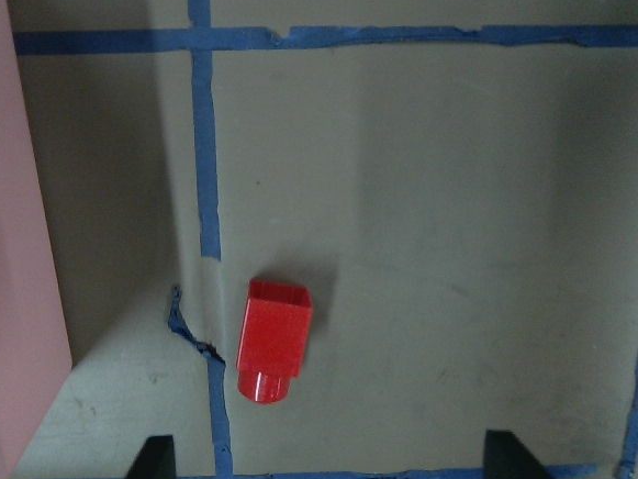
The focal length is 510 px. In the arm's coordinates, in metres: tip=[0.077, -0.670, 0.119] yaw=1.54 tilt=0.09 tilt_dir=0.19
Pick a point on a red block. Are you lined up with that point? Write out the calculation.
Red block: at (280, 309)
Where the gripper would land: (310, 346)
Gap right in the picture ≈ -0.014 m
Gap up in the picture ≈ 0.019 m
Picture right, in the arm's axes = (cos(yaw), sin(yaw)) = (cos(1.54), sin(1.54)) = (0.031, 1.000)
Picture up, in the arm's axes = (-sin(yaw), cos(yaw)) = (-1.000, 0.031)
Move = gap right * picture right + gap up * picture up = -0.014 * (0.031, 1.000) + 0.019 * (-1.000, 0.031) = (-0.019, -0.013) m
New position = tip + move = (0.077, -0.670) + (-0.019, -0.013) = (0.058, -0.683) m
Distance to move = sqrt((-0.019)^2 + (-0.013)^2) = 0.023 m
Lined up (within 0.02 m)? 0.023 >= 0.02, so no
